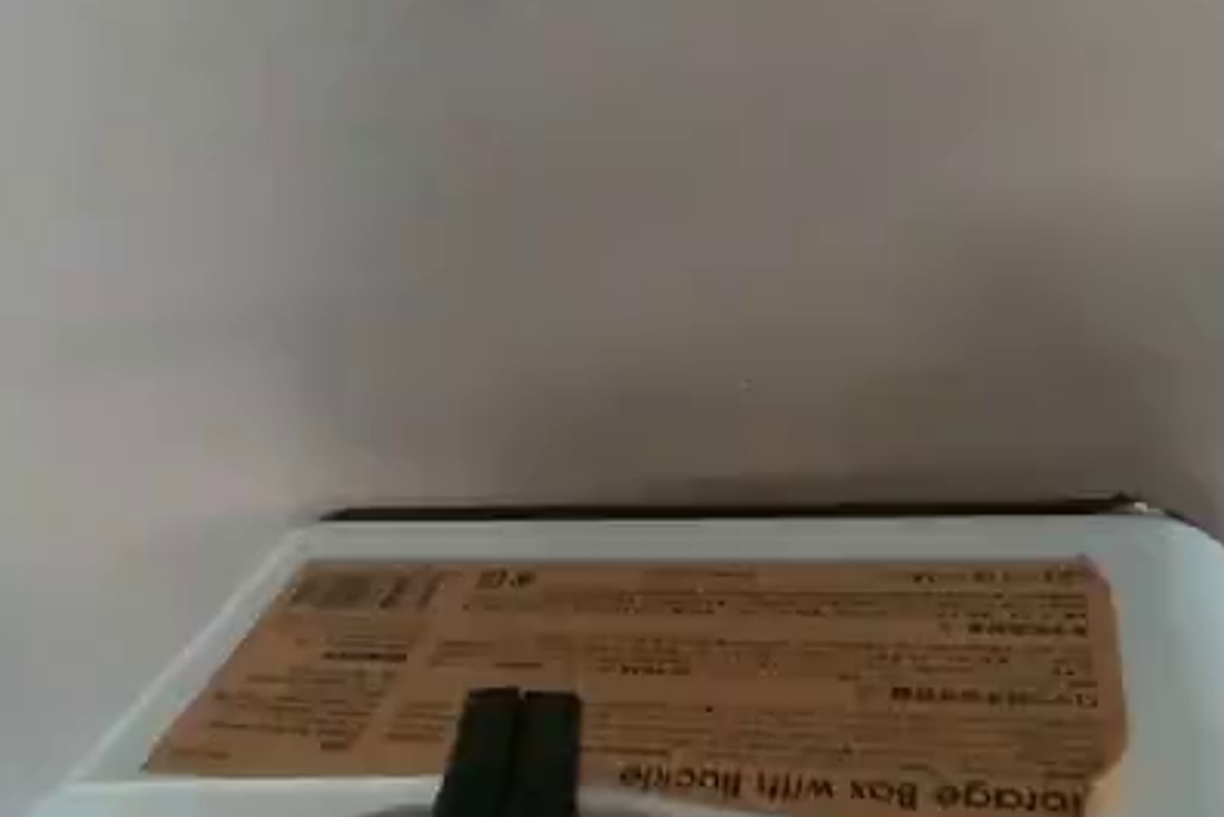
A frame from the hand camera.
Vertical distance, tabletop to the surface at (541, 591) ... 0.030 m.
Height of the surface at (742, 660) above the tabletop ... 0.048 m.
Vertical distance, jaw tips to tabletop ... 0.089 m.
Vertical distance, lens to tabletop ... 0.191 m.
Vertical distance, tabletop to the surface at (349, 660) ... 0.055 m.
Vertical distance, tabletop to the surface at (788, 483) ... 0.000 m.
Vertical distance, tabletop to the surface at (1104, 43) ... 0.000 m.
